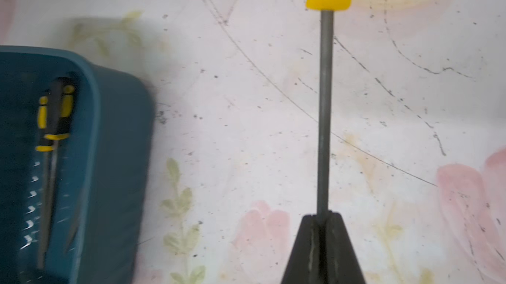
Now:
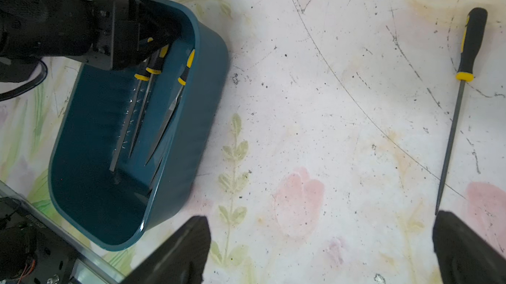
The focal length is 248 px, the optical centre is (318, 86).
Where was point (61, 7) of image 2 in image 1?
moved
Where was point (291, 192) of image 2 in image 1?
[253, 233]
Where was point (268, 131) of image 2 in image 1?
[213, 169]
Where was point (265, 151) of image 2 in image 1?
[213, 194]
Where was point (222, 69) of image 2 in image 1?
[140, 111]
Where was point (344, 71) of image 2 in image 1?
[285, 80]
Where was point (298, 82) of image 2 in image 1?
[236, 104]
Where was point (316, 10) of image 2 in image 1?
[240, 18]
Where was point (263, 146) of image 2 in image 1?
[210, 189]
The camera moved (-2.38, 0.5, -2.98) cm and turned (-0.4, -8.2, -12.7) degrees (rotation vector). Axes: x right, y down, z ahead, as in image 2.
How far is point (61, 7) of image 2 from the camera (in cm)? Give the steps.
In image 1: it moved, so can't triangulate
Depth by eye ≈ 20.3 cm
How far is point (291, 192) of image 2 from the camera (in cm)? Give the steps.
In image 1: (253, 233)
Lens distortion: small, but non-square pixels can throw off triangulation
Depth by eye ≈ 26.7 cm
